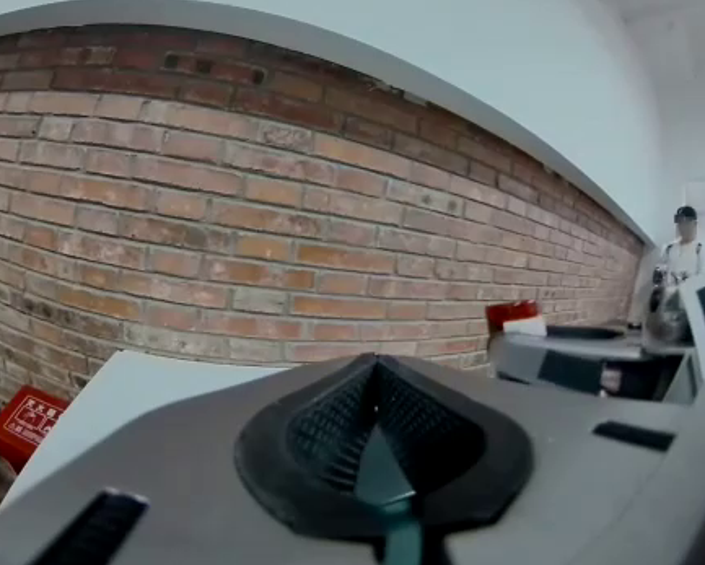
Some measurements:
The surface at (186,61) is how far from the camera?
Around 32.8 cm.

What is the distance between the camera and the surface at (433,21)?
Around 31.0 cm.

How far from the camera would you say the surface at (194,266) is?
Around 46.6 cm.

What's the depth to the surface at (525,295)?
Around 80.2 cm.

